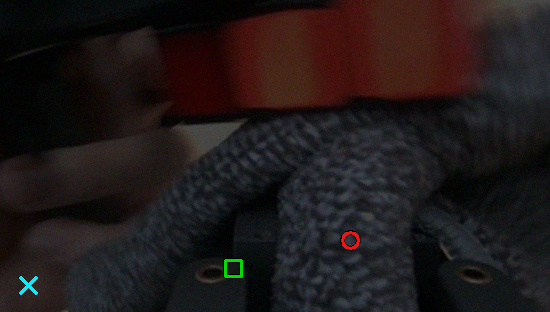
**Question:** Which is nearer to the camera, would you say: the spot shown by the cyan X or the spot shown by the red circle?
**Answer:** the spot shown by the red circle

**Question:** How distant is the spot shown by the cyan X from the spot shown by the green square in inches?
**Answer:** 3.8 inches

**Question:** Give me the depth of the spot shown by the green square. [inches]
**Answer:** 3.4 inches

